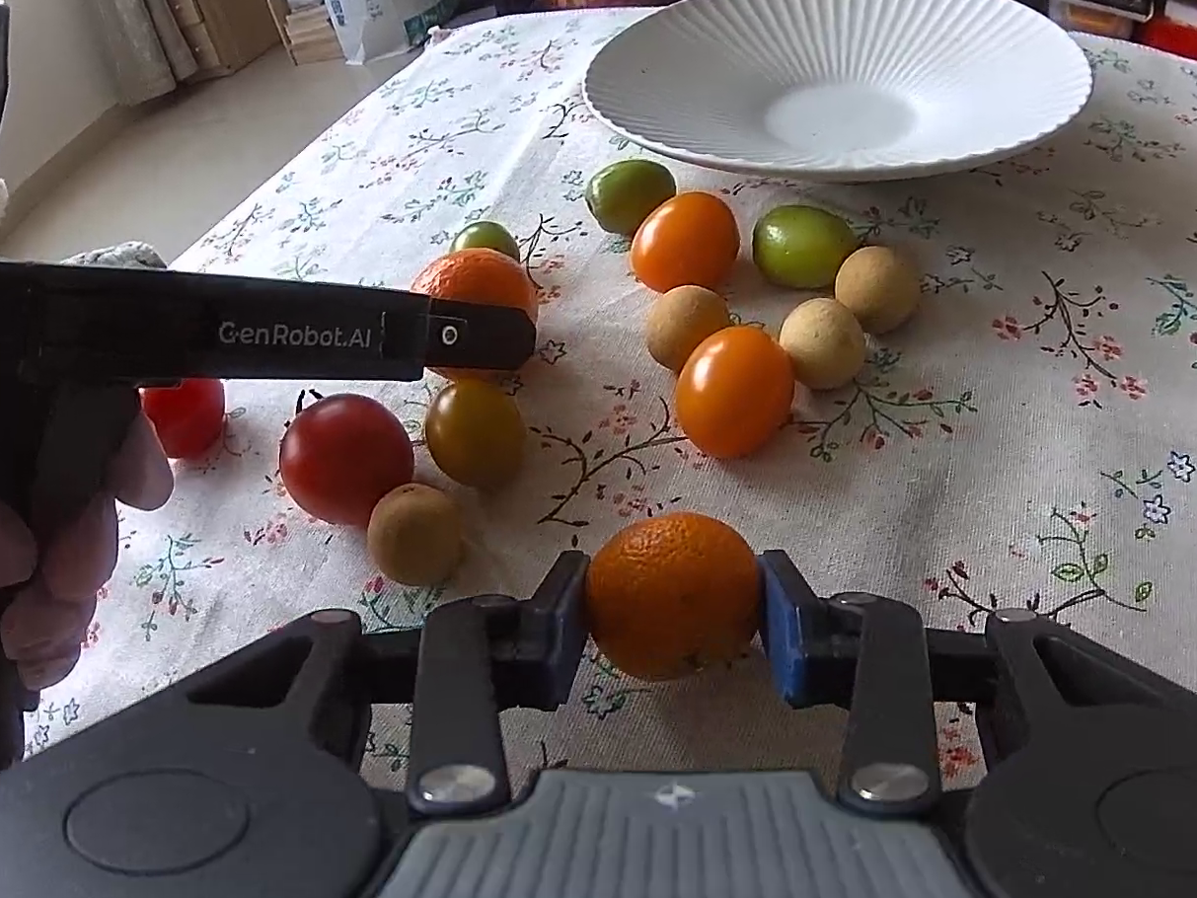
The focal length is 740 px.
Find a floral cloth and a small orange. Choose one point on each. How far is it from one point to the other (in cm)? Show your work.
Floral cloth: at (1171, 418), depth ≈ 18.1 cm
Small orange: at (672, 594), depth ≈ 12.1 cm
Offset across the image ≈ 15.0 cm
Depth offset = 18.1 − 12.1 = 6.0 cm
Total distance = √(offset across the image² + depth offset²) = √(15.0² + 6.0²) = 16.2 cm
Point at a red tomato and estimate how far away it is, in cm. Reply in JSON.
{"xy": [346, 456], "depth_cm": 18.6}
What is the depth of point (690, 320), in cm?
20.9
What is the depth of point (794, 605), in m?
0.10
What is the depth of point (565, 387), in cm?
22.5
